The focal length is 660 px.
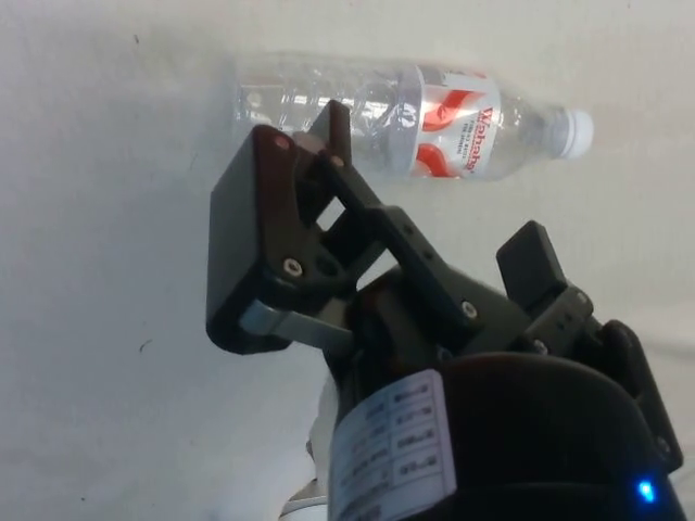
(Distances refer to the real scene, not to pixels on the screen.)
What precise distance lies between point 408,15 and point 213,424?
38.8 cm

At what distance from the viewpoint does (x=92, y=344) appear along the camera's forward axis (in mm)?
527

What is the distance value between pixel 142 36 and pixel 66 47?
0.146 feet

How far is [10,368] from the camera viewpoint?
0.532 meters

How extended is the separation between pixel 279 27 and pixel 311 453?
400 millimetres

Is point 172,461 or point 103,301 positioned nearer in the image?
point 103,301

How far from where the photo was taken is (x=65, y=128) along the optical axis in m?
0.419

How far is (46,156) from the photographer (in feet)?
1.406

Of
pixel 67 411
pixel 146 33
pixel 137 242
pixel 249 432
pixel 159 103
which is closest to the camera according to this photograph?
pixel 146 33

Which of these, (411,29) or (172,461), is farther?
(172,461)

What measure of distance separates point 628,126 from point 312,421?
0.364 meters

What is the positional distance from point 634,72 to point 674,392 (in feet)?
1.133

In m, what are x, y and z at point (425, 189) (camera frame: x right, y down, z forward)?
(0.055, -0.060, 0.478)

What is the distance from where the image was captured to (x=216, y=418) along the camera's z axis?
59.5 cm

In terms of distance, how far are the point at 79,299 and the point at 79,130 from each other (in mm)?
139

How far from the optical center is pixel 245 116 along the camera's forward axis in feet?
1.210

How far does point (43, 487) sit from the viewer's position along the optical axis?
62.4 centimetres

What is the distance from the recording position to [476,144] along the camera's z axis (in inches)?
15.50

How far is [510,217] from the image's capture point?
50.2cm

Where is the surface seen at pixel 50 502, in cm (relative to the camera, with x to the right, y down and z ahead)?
(-28.6, 22.0, 63.7)

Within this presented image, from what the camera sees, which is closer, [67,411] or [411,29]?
[411,29]

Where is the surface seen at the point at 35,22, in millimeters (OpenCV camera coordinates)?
(-179, -142, 379)

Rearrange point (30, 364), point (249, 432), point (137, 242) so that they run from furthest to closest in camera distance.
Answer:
1. point (249, 432)
2. point (30, 364)
3. point (137, 242)
